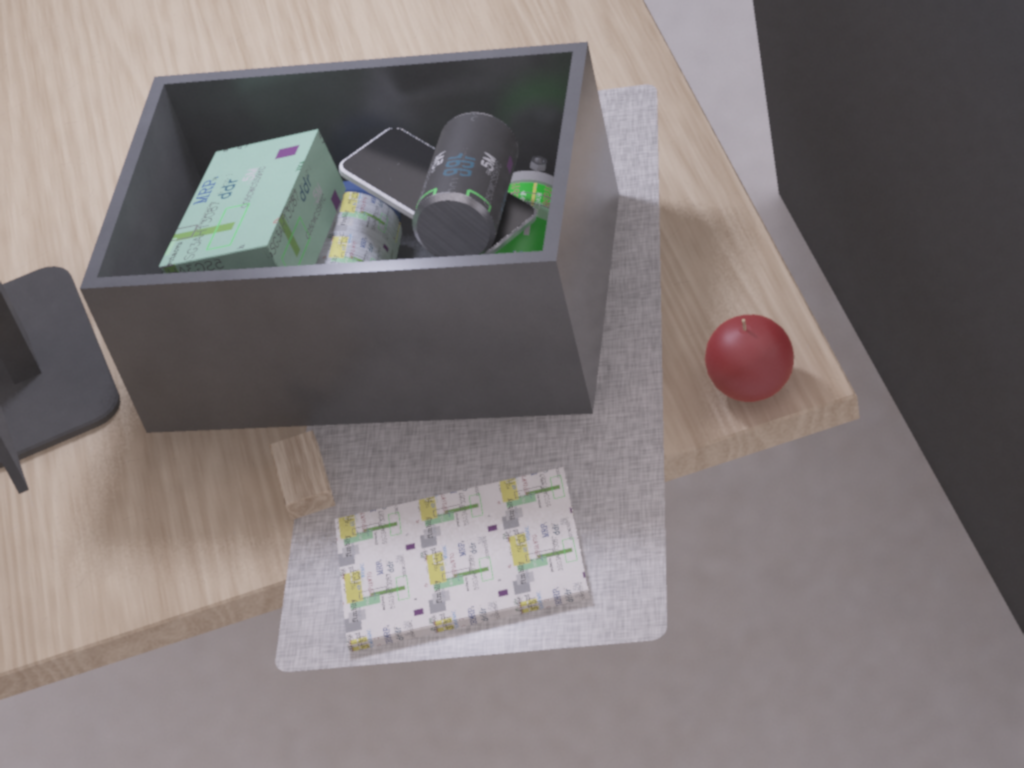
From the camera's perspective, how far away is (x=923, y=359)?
105.56 inches

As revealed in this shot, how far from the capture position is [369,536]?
65.76 inches

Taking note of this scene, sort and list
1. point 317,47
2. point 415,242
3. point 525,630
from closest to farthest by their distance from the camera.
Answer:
point 525,630 < point 415,242 < point 317,47

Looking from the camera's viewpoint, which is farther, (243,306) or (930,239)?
(930,239)

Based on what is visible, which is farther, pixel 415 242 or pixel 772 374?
pixel 415 242

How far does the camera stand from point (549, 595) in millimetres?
1597

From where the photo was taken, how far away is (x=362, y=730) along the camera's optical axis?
271.8 cm

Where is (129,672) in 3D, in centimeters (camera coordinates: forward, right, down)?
(285.4, -50.5, 38.1)

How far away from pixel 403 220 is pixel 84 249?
0.304m

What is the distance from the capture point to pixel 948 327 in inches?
98.81

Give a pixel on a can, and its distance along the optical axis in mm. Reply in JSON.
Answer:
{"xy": [466, 186], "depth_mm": 1675}

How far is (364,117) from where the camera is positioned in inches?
73.00

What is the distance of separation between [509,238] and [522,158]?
0.456ft

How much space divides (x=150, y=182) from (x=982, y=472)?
46.51 inches

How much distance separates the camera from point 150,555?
67.45 inches

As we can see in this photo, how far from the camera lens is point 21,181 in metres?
2.079

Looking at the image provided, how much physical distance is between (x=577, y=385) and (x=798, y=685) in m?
1.048

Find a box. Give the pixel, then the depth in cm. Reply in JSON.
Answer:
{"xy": [259, 208], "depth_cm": 173.9}

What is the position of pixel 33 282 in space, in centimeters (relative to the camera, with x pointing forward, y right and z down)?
(195.6, -43.3, -9.2)
